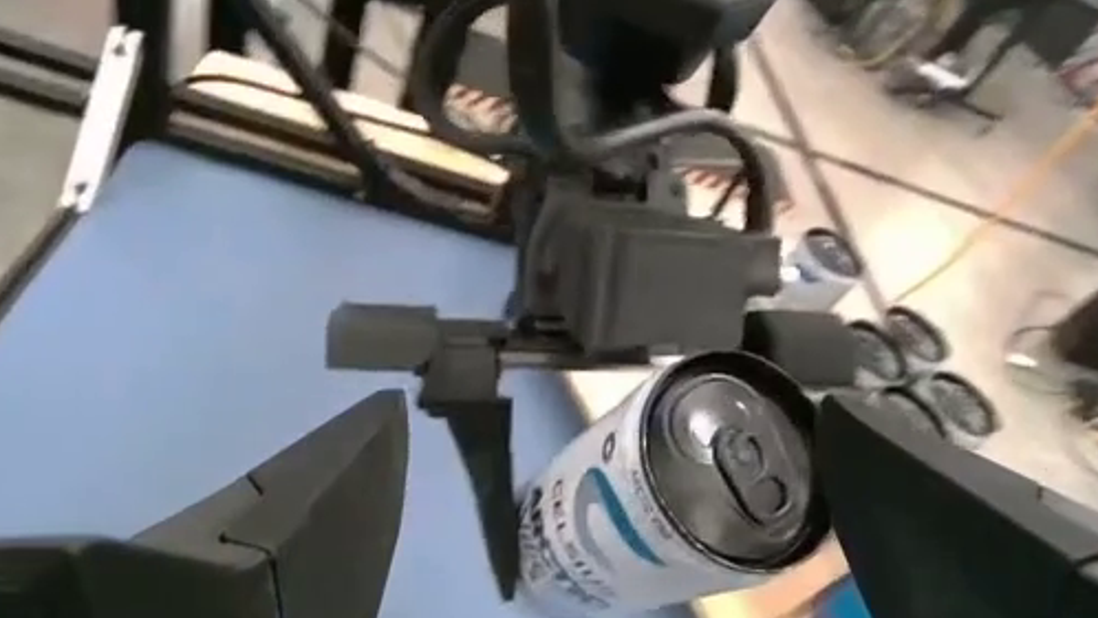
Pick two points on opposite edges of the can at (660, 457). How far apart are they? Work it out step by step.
Actual span ≈ 5.6 cm
Edge pixels: (649, 379), (681, 602)
Apparent span = √((681 − 649)² + (602 − 379)²) = 225 px
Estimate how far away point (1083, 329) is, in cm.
283.0
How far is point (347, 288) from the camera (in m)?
0.612
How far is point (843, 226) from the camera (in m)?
2.916
